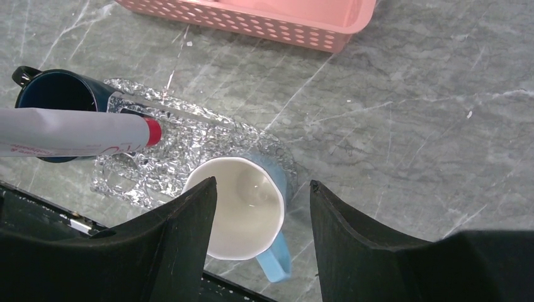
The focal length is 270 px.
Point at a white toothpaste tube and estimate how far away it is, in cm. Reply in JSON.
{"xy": [41, 132], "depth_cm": 14.8}
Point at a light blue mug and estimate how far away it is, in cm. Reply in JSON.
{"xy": [247, 236], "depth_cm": 24.6}
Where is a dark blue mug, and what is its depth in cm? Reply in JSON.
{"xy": [56, 89], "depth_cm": 28.1}
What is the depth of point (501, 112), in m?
0.290
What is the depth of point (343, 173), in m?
0.312
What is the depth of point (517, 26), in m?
0.286
